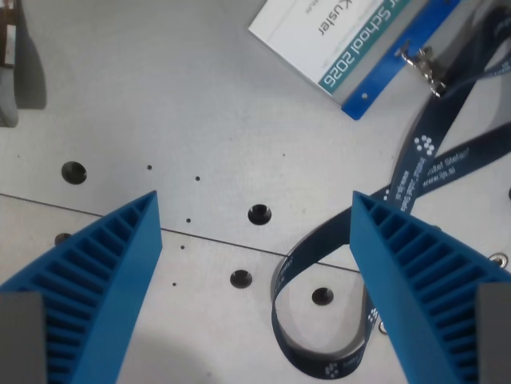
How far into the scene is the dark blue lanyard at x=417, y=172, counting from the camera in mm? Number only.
350
